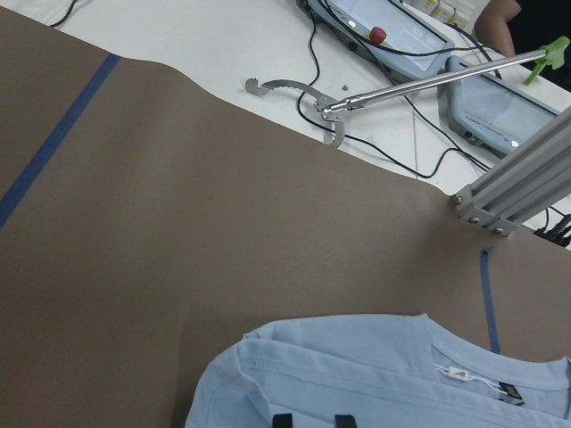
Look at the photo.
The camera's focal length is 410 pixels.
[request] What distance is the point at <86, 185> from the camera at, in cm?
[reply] roughly 30.6 centimeters
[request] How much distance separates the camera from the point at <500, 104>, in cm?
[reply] roughly 88.2 centimeters
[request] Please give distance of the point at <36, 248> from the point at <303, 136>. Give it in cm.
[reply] roughly 26.9 centimeters
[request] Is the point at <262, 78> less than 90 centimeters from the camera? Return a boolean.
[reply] true
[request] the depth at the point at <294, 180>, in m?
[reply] roughly 0.401 meters
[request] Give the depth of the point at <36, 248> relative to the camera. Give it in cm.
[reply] roughly 26.9 centimeters
